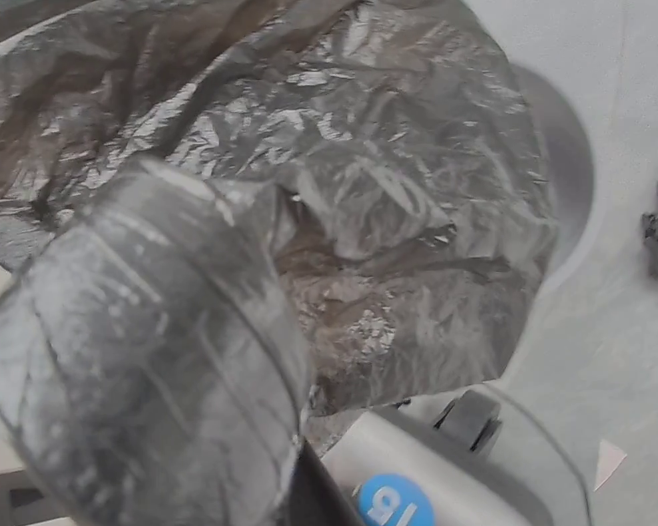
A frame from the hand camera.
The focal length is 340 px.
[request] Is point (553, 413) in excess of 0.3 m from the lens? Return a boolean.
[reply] True
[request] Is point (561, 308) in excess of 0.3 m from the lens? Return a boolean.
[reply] True
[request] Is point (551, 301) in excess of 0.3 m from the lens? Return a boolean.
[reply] True
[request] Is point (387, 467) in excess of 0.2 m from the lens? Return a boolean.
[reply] True
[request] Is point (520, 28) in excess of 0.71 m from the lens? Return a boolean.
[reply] False
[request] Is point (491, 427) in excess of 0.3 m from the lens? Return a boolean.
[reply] True
